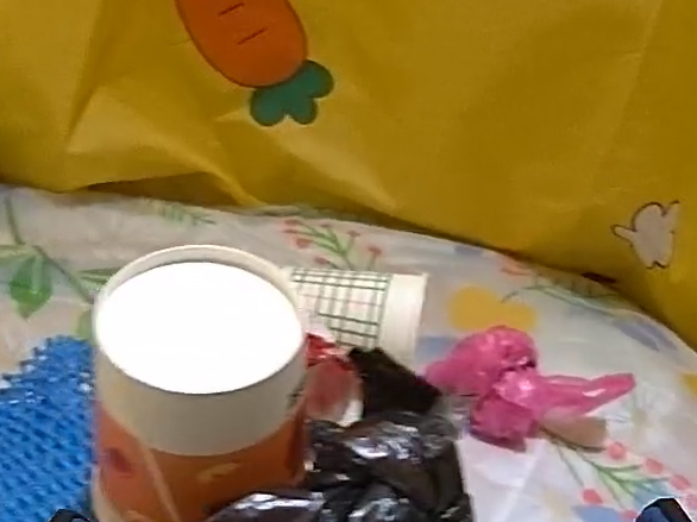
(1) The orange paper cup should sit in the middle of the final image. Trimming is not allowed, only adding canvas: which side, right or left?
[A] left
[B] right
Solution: [A] left
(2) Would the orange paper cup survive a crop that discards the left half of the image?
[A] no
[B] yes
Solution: [A] no
